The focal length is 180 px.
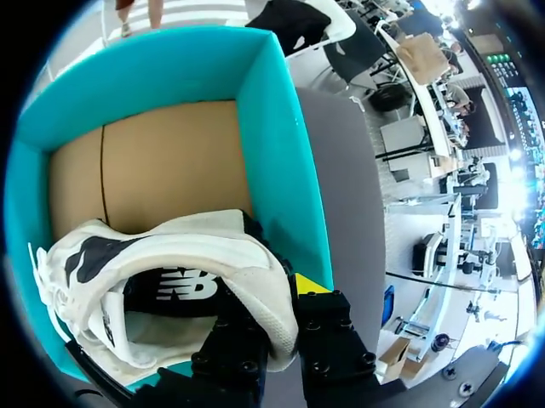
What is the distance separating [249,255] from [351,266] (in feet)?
1.039

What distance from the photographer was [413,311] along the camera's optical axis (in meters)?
2.362

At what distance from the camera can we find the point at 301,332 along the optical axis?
67mm

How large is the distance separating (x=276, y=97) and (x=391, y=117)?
244.6cm

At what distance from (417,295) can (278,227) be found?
12.056ft

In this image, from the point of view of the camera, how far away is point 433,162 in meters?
1.356

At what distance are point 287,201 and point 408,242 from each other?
2.475 meters

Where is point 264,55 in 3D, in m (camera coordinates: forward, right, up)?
(0.129, -0.020, 0.153)

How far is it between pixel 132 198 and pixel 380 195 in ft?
1.576

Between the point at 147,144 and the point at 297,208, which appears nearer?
the point at 297,208

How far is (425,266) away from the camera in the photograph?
1.839m

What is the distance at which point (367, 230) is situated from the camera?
0.365m

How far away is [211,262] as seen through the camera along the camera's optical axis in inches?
2.72

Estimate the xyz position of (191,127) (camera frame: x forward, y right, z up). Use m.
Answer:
(0.199, -0.125, 0.110)

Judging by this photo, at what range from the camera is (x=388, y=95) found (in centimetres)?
142.5

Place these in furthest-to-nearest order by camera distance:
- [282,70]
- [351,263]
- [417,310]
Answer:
[417,310] → [351,263] → [282,70]

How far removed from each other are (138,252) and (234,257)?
0.157ft

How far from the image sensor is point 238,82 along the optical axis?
18.2 centimetres

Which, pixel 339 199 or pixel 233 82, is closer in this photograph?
pixel 233 82

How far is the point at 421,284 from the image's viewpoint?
7.875 feet

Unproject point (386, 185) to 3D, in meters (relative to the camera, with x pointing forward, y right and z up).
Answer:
(1.666, 1.073, 0.247)

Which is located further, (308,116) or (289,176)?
(308,116)

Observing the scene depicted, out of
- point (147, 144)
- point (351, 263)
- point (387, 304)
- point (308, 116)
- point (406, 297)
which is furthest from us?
point (406, 297)
